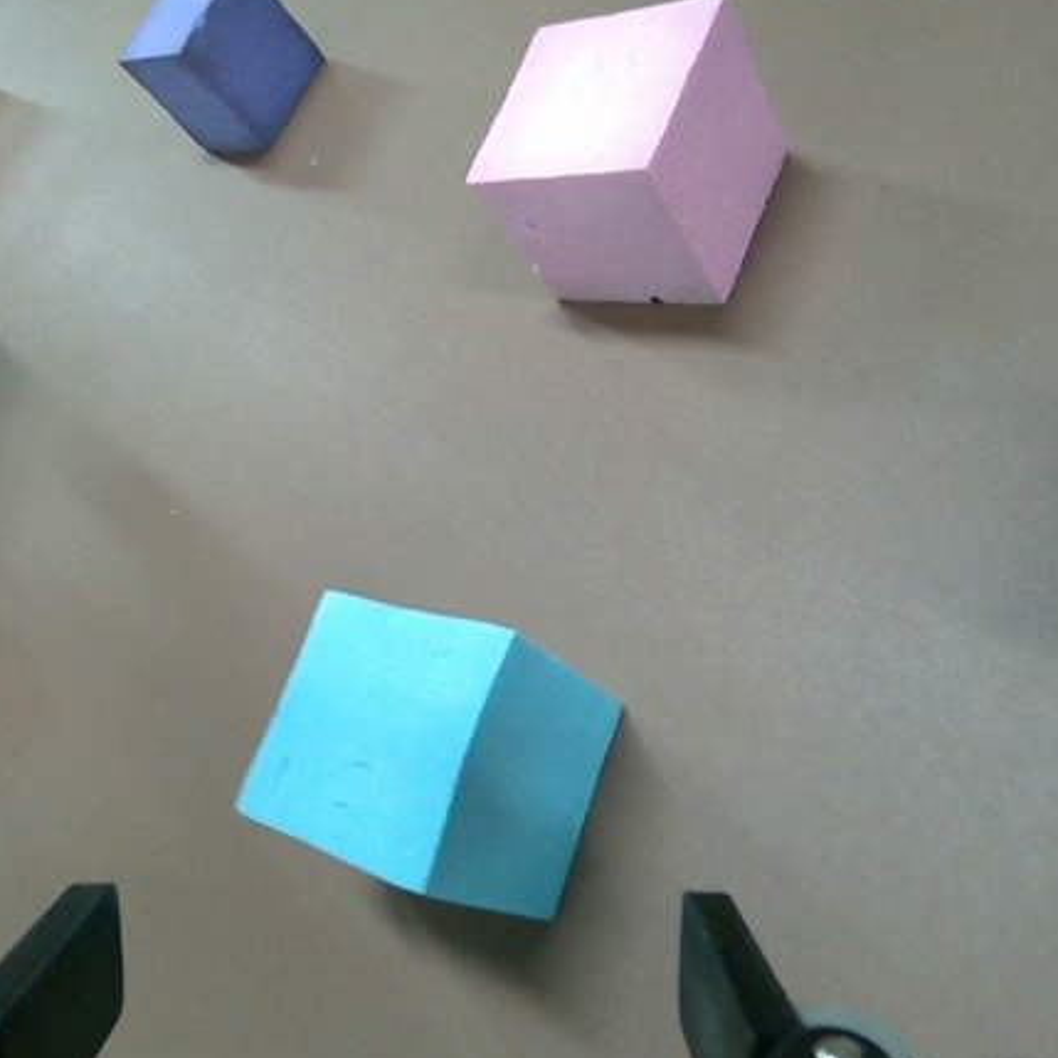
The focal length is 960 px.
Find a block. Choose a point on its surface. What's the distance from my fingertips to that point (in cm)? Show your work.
Where the fingertips would meet: pixel (409, 911), depth ≈ 16.4 cm
Block: pixel (430, 750), depth ≈ 21.4 cm
Forward = object depth − fingertip depth = 21.4 − 16.4 = 5.0 cm
Right of the fingertips ≈ 0.1 cm
Down from the fingertips ≈ -1.8 cm
Distance = √(forward² + right² + down²) = √(5.0² + 0.1² + (-1.8)²) = 5.3 cm
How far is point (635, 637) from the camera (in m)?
0.267
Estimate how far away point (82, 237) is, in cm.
56.2
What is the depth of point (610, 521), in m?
0.286
